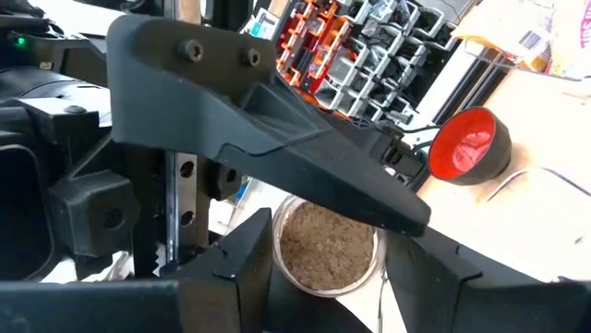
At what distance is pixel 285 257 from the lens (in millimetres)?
93

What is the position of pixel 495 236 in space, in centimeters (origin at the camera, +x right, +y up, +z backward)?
(25.5, -8.7, -38.1)

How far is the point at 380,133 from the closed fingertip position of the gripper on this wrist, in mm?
429

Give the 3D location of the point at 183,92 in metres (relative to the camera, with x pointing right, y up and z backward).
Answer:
(-0.027, 0.018, -0.071)

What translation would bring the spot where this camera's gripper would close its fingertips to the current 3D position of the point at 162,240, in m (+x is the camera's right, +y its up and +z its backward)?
(-0.061, -0.008, -0.003)

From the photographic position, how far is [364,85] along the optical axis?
2033 mm

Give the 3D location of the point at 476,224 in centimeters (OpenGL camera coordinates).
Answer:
(25.1, -7.8, -41.4)

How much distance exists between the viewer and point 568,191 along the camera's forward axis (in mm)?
326

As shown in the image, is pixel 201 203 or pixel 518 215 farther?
pixel 518 215

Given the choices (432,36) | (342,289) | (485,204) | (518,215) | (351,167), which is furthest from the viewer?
(432,36)

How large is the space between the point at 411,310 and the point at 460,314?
0.022 meters

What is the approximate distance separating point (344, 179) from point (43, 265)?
0.093 metres

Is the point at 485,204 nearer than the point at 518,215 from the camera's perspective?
No

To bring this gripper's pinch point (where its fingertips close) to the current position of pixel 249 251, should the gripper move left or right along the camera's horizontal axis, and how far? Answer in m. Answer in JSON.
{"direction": "left", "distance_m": 0.022}

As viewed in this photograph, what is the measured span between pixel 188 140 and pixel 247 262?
0.111 feet

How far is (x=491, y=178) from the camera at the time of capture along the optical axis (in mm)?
403

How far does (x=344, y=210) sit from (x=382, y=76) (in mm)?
2130

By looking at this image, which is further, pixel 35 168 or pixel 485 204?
pixel 485 204

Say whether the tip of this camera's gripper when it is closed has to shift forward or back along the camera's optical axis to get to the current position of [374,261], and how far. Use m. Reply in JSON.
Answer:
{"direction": "back", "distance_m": 0.018}

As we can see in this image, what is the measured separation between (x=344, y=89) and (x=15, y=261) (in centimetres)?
207.7

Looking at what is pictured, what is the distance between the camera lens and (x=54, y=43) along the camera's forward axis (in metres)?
0.172

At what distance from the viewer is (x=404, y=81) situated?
2012 millimetres

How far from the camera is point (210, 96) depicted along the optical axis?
0.072 meters

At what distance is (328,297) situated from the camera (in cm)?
9.4

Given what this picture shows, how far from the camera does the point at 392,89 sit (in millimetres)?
2021

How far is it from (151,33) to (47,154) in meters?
0.051

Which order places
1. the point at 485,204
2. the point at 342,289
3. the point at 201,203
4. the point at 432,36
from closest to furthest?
the point at 342,289, the point at 201,203, the point at 485,204, the point at 432,36
